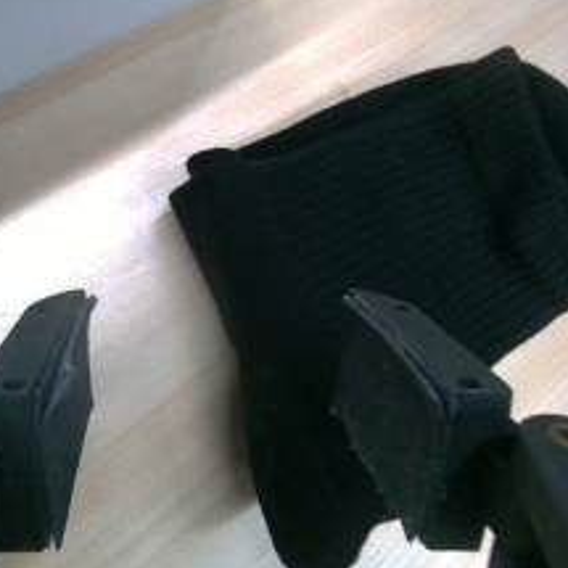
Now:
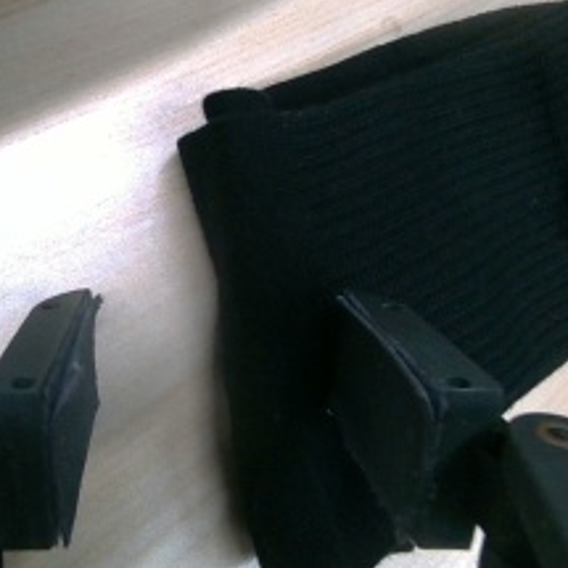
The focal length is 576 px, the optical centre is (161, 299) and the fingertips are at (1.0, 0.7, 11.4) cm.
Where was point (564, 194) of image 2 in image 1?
[490, 218]
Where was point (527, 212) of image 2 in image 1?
[461, 234]
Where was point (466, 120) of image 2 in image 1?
[402, 162]
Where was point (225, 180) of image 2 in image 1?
[213, 216]
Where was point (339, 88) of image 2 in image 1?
[297, 142]
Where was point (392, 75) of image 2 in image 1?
[338, 130]
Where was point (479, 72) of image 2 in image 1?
[409, 124]
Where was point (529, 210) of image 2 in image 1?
[463, 232]
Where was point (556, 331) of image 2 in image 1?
[490, 332]
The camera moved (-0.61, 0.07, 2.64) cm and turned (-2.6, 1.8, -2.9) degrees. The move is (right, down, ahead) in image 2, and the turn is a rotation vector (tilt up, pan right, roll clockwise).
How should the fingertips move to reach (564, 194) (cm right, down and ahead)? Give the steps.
Match in image 1: (490, 218)
Lens distortion: small
Without the rotation = (490, 218) rotated by (2.6, -1.8, 2.9) degrees = (473, 209)
Disparity in x = 473 - 564 = -91 px
Pixels from centre = 473 - 161 = 312 px
Depth = (focal length * move right - pixels from centre * move ahead) / disparity = (576 * (-0.61) - 312 * 2.64) / (-91) = (-351.36 - 823.68) / (-91) = -1175.04 / (-91) = 12.9 cm
Right of the camera = (x - centre x) * depth / focal length = (564 - 161) * 12.9 / 576 = 9.0 cm
Down from the camera = (y - centre y) * depth / focal length = (194 - 299) * 12.9 / 576 = -2.4 cm
Offset = (right, down, depth) - fingertips = (9.0, -2.4, 12.9) - (1.0, 0.7, 11.4) = (8.0, -3.1, 1.5) cm
Between the fingers? no
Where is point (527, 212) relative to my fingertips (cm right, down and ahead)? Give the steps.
Match in image 1: (461, 234)
Lens distortion: small
Without the rotation = (461, 234) rotated by (2.6, -1.8, 2.9) degrees = (443, 223)
Disparity in x = 443 - 527 = -84 px
Pixels from centre = 443 - 161 = 282 px
Depth = (focal length * move right - pixels from centre * move ahead) / disparity = (576 * (-0.61) - 282 * 2.64) / (-84) = (-351.36 - 744.48) / (-84) = -1095.84 / (-84) = 13.0 cm
Right of the camera = (x - centre x) * depth / focal length = (527 - 161) * 13.0 / 576 = 8.3 cm
Down from the camera = (y - centre y) * depth / focal length = (212 - 299) * 13.0 / 576 = -2.0 cm
Offset = (right, down, depth) - fingertips = (8.3, -2.0, 13.0) - (1.0, 0.7, 11.4) = (7.3, -2.7, 1.6) cm
Between the fingers? no
